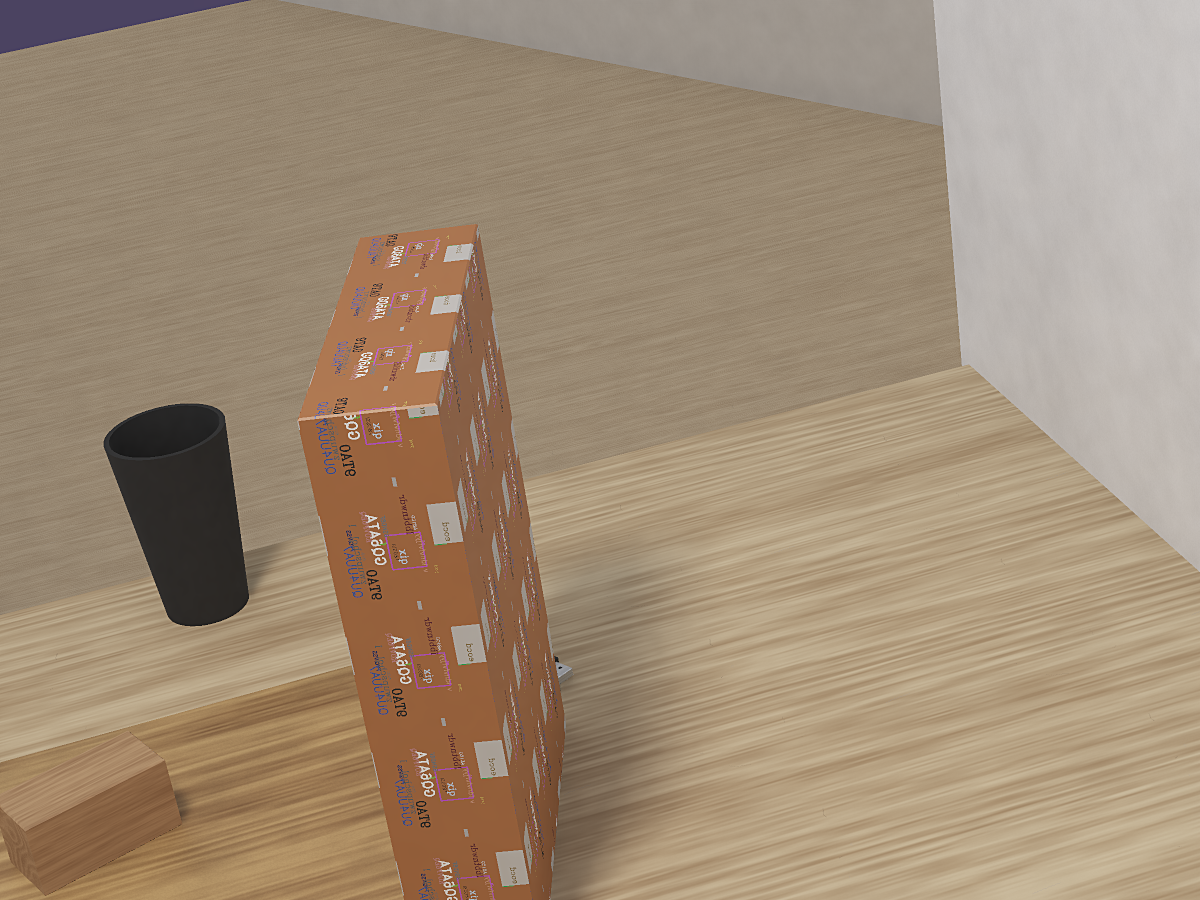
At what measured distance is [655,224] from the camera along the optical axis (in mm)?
3846

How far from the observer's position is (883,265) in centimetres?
356.5

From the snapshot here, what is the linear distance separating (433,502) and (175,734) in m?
0.367

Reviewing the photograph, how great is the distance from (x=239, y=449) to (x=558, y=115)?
1337 mm

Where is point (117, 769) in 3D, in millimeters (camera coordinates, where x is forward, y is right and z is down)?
(1118, -230, 152)

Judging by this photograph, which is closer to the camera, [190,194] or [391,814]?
[391,814]

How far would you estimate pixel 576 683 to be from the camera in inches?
47.33

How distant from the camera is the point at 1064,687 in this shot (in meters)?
1.137

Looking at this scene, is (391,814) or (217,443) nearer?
(391,814)

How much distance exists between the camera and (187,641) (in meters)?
1.297

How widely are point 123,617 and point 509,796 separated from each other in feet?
1.427

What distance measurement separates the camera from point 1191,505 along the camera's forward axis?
120.3 centimetres

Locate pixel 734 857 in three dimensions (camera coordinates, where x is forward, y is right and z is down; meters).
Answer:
(1.055, 0.061, 0.184)

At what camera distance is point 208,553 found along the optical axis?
128.8 centimetres

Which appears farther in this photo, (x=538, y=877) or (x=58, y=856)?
(x=58, y=856)

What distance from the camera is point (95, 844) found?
1.109m

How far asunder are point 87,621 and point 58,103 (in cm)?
379.2
